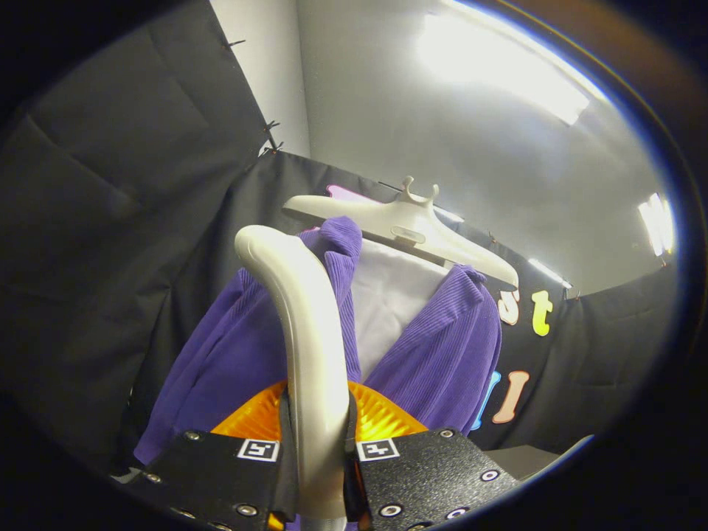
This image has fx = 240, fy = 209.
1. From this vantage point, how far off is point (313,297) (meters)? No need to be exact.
Around 0.12 m.
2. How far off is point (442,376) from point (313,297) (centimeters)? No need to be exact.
Around 18 cm.
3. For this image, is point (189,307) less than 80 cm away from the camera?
Yes.
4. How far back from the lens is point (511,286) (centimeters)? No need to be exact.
Around 30 cm.
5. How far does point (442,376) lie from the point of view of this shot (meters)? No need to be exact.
Around 0.21 m.
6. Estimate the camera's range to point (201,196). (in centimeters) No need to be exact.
Around 68 cm.
